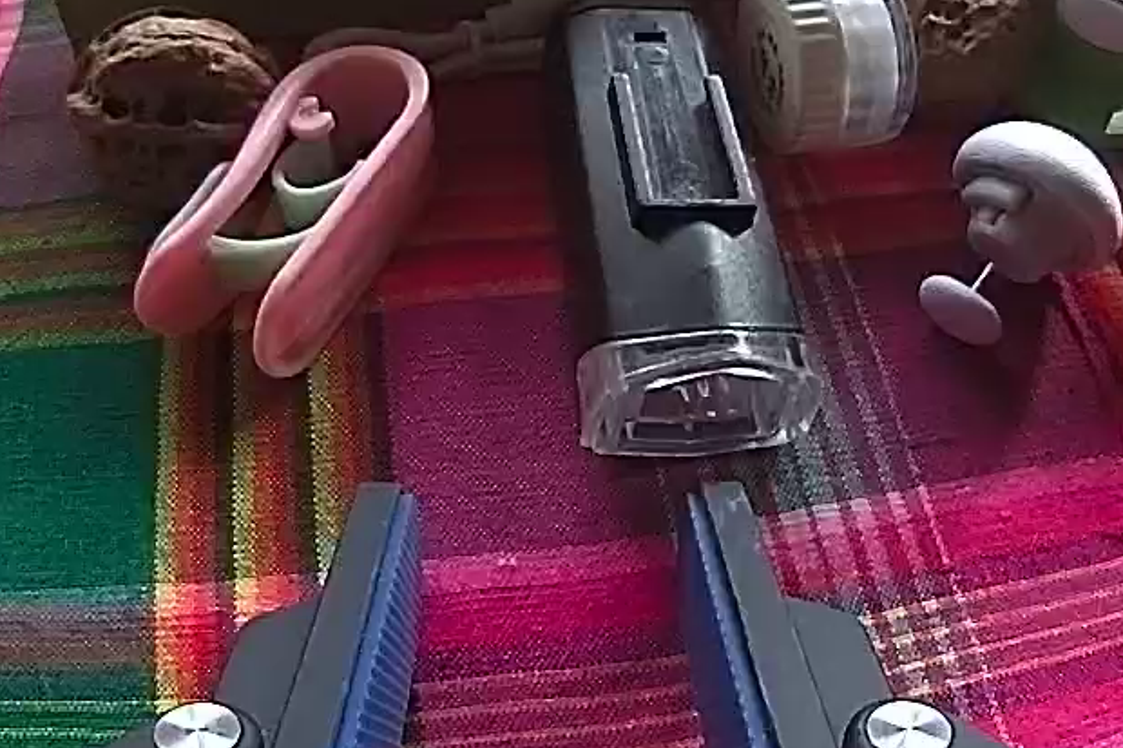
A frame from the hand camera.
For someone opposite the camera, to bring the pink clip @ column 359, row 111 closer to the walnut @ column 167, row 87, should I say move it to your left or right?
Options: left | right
right
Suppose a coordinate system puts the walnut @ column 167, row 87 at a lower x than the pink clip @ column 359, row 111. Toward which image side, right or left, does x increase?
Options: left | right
right
